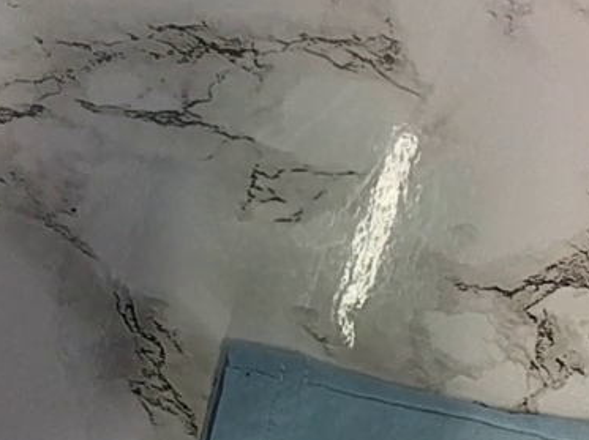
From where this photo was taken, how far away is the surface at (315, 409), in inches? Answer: 5.4
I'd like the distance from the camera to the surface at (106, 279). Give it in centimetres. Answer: 13.3
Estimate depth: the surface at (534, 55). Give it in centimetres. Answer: 14.1
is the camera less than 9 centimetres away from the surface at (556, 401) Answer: nope
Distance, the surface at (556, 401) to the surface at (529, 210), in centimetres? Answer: 6.1
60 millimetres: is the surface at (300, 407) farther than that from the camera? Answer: yep
